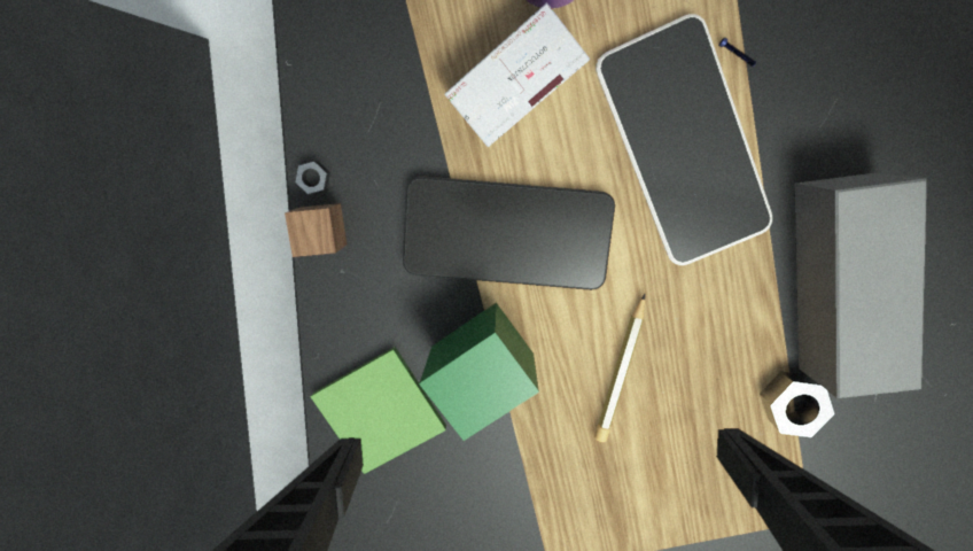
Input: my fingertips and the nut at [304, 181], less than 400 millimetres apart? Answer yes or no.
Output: Yes
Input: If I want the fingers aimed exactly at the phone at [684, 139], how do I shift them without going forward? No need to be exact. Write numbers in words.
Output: One hundred fifteen millimetres to the right / sixty-nine millimetres up
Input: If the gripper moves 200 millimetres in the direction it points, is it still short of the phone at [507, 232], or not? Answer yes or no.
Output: Yes
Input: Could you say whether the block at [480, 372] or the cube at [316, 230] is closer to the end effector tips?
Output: The block
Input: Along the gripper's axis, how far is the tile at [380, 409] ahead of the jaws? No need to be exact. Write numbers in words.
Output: Two hundred seventy-seven millimetres
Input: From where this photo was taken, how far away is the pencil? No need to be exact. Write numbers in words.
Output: Four hundred thirty-three millimetres
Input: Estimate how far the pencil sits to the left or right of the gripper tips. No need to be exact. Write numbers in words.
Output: Eighty-one millimetres to the right
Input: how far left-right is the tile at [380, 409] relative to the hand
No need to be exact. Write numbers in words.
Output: Ninety-two millimetres to the left
